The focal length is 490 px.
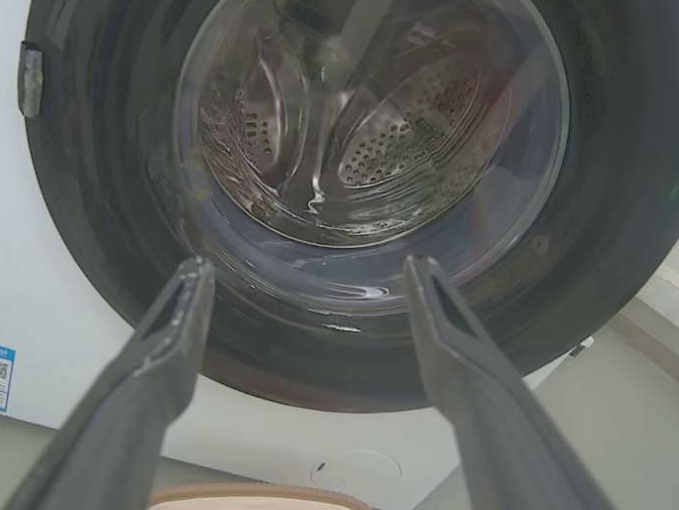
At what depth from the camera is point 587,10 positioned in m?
0.316

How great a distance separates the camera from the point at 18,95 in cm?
32.8

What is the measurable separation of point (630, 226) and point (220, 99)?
0.350 metres

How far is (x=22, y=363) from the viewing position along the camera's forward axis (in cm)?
51.7

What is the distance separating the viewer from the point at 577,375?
133.1 cm

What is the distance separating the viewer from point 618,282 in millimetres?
413

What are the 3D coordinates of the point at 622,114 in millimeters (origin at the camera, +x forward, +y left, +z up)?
(350, -204, 101)

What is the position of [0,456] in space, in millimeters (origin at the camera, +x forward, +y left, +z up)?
(554, 402, -240)

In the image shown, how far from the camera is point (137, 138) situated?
14.52 inches

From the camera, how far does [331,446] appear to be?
61.3 cm

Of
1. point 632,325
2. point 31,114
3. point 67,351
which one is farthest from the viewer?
point 632,325

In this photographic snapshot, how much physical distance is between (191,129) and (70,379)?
0.332 metres

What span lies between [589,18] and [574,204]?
5.58 inches

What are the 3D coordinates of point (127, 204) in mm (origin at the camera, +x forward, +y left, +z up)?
(389, 174, 41)

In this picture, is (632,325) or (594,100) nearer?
(594,100)

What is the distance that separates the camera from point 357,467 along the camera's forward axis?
63.9 centimetres

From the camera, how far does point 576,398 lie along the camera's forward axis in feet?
4.055

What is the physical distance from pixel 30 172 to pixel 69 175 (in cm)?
5.8

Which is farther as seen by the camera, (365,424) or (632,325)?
(632,325)

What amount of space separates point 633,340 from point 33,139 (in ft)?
6.064

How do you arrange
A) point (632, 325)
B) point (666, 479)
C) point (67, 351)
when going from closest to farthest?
1. point (67, 351)
2. point (666, 479)
3. point (632, 325)

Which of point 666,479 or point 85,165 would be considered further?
point 666,479

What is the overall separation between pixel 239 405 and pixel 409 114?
374 mm
